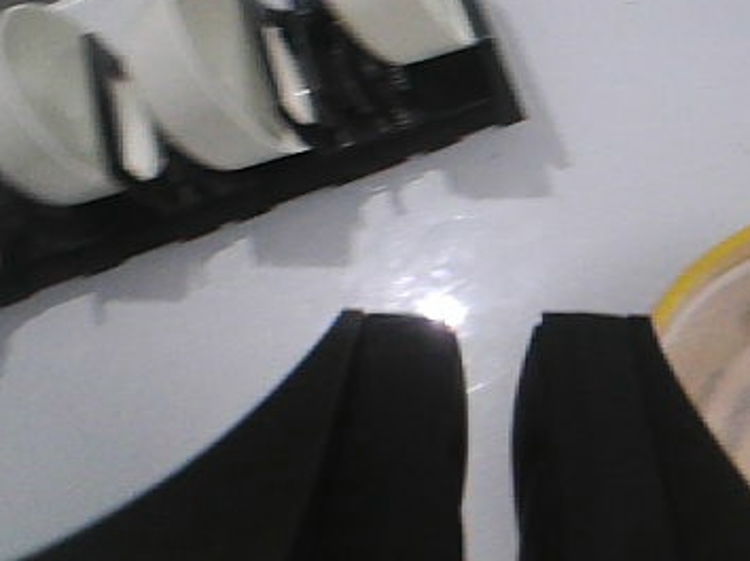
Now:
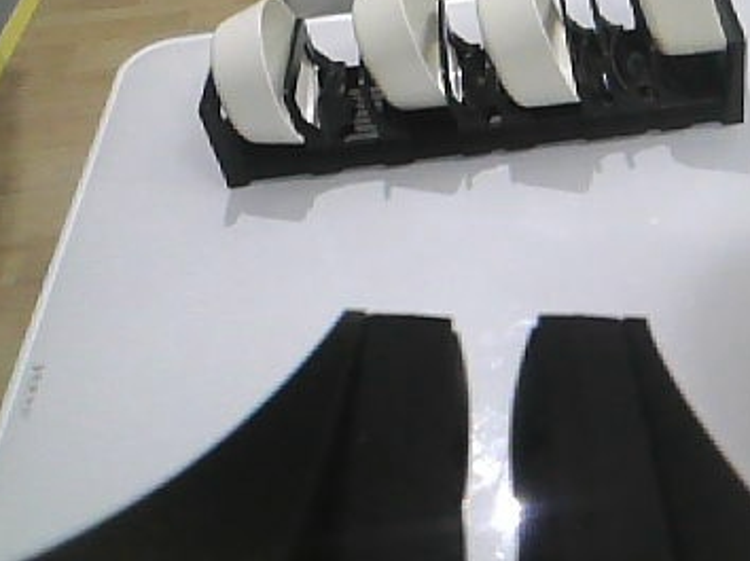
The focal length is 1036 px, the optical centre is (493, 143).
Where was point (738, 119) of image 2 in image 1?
[518, 118]
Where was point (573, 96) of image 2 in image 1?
[287, 148]
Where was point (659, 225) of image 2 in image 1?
[443, 304]
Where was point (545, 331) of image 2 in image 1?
on the gripper
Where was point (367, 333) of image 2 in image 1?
on the gripper
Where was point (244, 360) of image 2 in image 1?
out of view
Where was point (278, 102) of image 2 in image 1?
out of view
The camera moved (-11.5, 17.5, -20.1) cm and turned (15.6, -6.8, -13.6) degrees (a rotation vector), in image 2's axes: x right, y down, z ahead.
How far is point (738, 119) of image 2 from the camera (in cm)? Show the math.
Match in image 1: (518, 118)
Lens distortion: small
Corrected for the turn = (518, 118) rotated by (-15.6, 6.8, 13.6) degrees = (615, 426)
Disparity in y = 426 − 119 = 307 px
Pixels from centre = 426 − 143 = 283 px
Depth = (focal length × move down − pixels from centre × move ahead) / disparity = (1036 × 17.5 − 283 × (-20.1)) / 307 = (18130 − (-5688.3)) / 307 = 23818.3 / 307 = 77.6 cm
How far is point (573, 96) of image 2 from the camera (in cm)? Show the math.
Match in image 1: (287, 148)
Lens distortion: small
Corrected for the turn = (287, 148) rotated by (-15.6, 6.8, 13.6) degrees = (378, 397)
Disparity in y = 397 − 96 = 301 px
Pixels from centre = 397 − 143 = 254 px
Depth = (focal length × move down − pixels from centre × move ahead) / disparity = (1036 × 17.5 − 254 × (-20.1)) / 301 = (18130 − (-5105.4)) / 301 = 23235.4 / 301 = 77.2 cm
